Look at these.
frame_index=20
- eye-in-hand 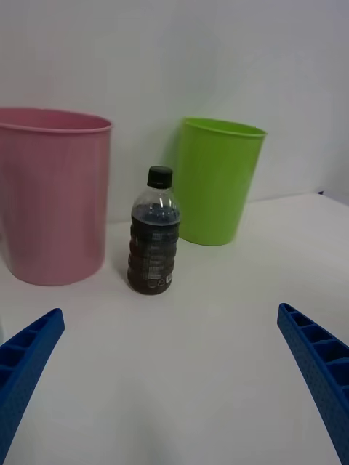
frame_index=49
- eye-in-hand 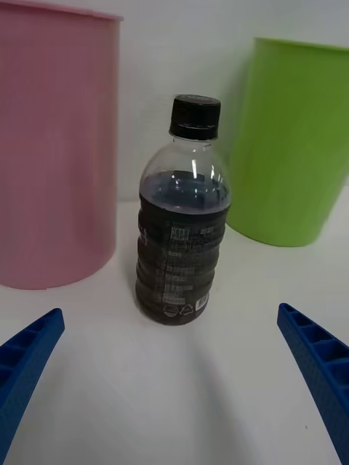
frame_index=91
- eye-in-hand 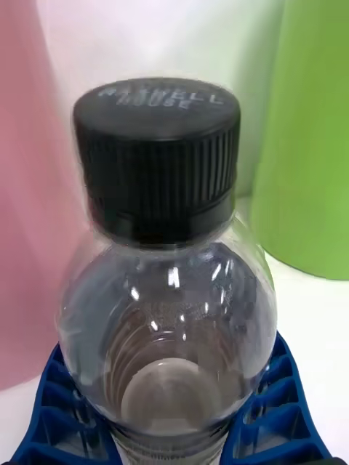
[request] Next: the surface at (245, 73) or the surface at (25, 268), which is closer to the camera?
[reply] the surface at (25, 268)
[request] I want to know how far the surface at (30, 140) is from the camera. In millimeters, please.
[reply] approx. 129 mm
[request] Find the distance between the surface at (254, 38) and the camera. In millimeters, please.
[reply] approx. 247 mm
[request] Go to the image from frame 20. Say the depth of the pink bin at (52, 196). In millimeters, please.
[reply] approx. 348 mm
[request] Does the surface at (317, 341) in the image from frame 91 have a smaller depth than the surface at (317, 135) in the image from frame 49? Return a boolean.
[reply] true
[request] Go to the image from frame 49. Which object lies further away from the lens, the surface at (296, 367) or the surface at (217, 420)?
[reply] the surface at (296, 367)
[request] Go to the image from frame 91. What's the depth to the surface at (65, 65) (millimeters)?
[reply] approx. 227 mm
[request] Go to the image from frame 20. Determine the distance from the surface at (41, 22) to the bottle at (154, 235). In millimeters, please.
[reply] approx. 337 mm
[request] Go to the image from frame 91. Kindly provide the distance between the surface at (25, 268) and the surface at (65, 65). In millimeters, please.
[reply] approx. 173 mm
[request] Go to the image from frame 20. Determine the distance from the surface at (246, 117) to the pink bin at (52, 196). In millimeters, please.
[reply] approx. 489 mm
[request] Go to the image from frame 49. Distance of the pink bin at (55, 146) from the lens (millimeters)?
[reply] approx. 203 mm
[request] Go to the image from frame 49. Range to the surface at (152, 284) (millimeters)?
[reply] approx. 234 mm
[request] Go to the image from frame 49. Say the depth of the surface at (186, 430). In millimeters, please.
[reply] approx. 183 mm
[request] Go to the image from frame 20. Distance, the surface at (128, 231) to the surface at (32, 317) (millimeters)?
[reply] approx. 270 mm
